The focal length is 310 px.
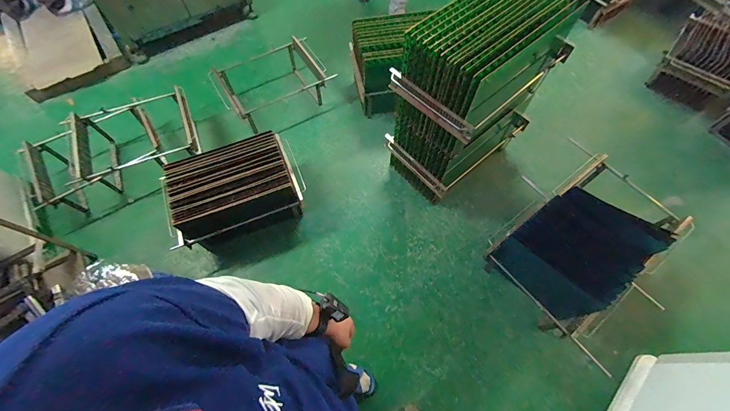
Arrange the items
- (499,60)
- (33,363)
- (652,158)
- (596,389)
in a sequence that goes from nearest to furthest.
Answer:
(33,363), (499,60), (596,389), (652,158)

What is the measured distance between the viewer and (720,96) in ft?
6.236

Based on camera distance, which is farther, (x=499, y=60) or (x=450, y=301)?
(x=450, y=301)

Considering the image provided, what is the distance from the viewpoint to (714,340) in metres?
1.407

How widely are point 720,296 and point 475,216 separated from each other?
1.188 meters

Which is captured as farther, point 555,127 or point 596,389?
point 555,127

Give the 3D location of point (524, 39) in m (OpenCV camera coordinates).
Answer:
(0.537, -0.558, 1.058)

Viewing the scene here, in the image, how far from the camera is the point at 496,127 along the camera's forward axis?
160.3 centimetres

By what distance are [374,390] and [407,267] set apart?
55.1 centimetres

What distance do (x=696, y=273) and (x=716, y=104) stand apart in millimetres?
1083

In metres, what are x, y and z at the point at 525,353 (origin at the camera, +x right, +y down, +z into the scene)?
(0.727, 0.670, 1.425)

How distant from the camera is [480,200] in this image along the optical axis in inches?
68.23

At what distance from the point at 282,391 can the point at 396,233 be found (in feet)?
4.502

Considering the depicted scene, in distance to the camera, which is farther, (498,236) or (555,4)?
(498,236)

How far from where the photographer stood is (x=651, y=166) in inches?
77.03

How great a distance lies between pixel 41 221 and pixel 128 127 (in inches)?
25.22

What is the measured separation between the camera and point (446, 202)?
5.585ft

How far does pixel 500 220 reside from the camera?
166.8 cm

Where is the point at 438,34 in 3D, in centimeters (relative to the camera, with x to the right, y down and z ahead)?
(24.8, -57.6, 106.2)

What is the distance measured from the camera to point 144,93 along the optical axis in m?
2.287

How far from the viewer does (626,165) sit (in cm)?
199.6

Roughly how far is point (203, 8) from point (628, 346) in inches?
123.67

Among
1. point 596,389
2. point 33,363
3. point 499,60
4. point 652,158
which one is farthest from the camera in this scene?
point 652,158
